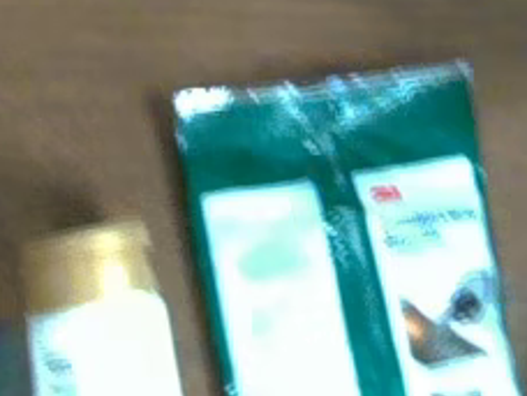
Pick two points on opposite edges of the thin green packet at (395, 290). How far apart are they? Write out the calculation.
True span ~ 13.1 cm
Opposite edges: (213, 327), (496, 270)
Apparent span = sqrt((496 - 213)**2 + (327 - 270)**2) = 289 px
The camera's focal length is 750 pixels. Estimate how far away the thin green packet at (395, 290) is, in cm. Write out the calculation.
Depth = focal length * true span / apparent span = 750 * 13.1 / 289 = 34.0 cm
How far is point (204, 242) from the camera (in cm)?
31.7
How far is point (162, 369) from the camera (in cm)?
27.1
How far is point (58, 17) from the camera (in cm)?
33.8
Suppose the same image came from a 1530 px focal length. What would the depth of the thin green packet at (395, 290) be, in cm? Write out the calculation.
Depth = focal length * true span / apparent span = 1530 * 13.1 / 289 = 69.4 cm
